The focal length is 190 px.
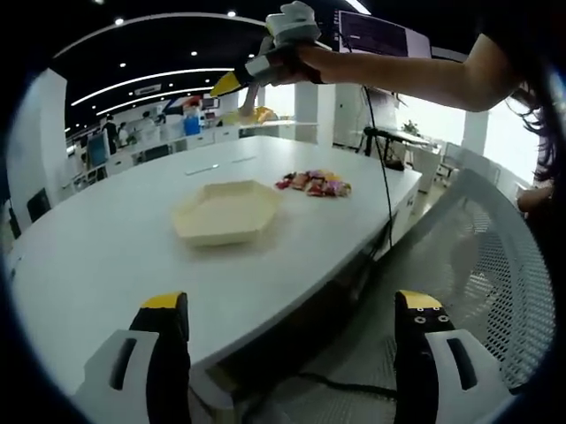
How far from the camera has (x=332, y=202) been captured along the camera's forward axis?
1.286ft

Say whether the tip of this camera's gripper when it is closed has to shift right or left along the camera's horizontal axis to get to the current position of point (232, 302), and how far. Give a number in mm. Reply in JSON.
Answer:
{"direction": "left", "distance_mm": 62}

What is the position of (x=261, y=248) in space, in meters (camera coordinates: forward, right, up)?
(0.264, -0.042, -0.050)

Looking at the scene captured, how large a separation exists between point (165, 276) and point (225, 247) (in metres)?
0.10

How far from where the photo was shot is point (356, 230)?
0.993ft

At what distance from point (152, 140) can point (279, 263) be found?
2.52 metres

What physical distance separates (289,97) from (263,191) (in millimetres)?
5439

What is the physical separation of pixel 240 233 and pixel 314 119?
4.47 m

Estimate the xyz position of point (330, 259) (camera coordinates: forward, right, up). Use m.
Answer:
(0.247, 0.055, -0.062)

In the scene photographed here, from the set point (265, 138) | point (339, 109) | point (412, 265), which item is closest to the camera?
point (412, 265)

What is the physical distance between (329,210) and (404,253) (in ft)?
0.55

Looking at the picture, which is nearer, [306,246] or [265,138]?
[306,246]

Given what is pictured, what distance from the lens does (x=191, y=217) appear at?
1.051ft

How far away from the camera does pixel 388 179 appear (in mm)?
544

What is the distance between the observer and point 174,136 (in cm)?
204.6

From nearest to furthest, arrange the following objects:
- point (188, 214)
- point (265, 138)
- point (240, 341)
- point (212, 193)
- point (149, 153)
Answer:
point (240, 341)
point (188, 214)
point (212, 193)
point (265, 138)
point (149, 153)

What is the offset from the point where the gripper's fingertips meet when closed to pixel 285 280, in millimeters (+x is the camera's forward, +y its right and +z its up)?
(90, -4, -29)

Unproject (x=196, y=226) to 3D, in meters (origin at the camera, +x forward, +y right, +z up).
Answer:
(0.298, -0.164, -0.022)

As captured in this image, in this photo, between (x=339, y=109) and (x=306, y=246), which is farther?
(x=339, y=109)

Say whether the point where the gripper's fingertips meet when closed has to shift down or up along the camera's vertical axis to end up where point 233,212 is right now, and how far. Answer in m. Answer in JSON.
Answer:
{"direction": "up", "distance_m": 0.053}

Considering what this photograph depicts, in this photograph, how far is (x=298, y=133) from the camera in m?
4.27

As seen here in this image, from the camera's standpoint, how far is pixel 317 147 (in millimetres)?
947

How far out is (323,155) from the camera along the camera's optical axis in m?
0.79

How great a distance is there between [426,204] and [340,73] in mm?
2473

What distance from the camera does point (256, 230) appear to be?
24.9 centimetres

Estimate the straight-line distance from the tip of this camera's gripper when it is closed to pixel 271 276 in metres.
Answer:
0.10

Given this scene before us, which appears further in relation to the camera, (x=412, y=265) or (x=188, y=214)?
(x=188, y=214)
